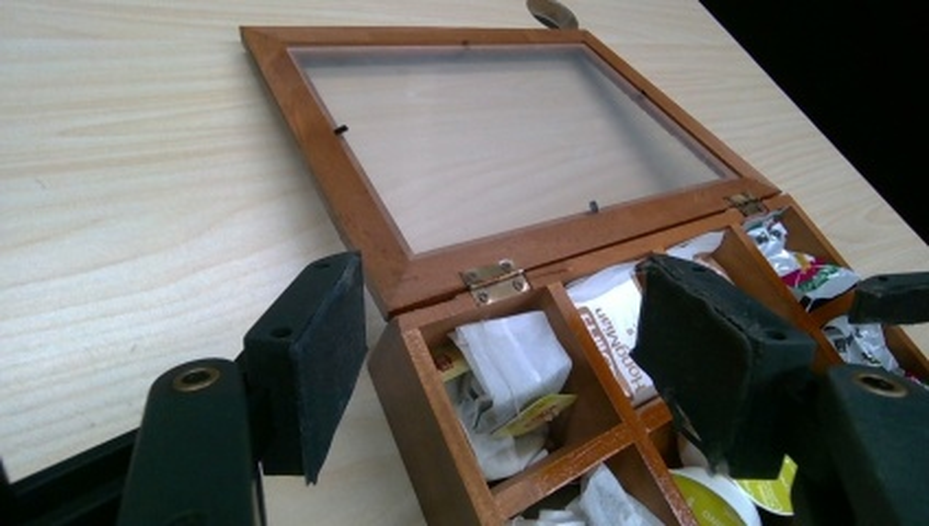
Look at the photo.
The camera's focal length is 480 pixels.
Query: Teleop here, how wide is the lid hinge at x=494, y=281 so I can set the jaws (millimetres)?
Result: 14mm
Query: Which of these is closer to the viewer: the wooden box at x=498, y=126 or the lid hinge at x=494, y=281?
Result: the lid hinge
